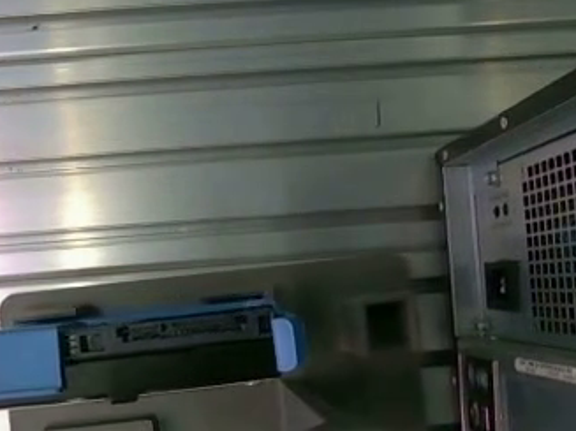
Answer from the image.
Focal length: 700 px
What's the depth to point (303, 113)? (Unit: centimetres) Roughly is fine.
=> 39 centimetres
What's the depth to point (326, 306)? (Unit: centimetres) Roughly is fine.
=> 38 centimetres
What's the depth to point (402, 275)? (Unit: centimetres) Roughly is fine.
=> 38 centimetres
What's the depth to point (358, 178)? (Unit: centimetres) Roughly is fine.
=> 39 centimetres
What's the depth to point (238, 424)? (Unit: centimetres) Roughly is fine.
=> 36 centimetres
What's the depth to point (2, 180)? (Unit: centimetres) Roughly is fine.
=> 37 centimetres
Tell me the distance between the camera and point (41, 109). (Unit: centimetres) Roughly is fine.
=> 37 centimetres
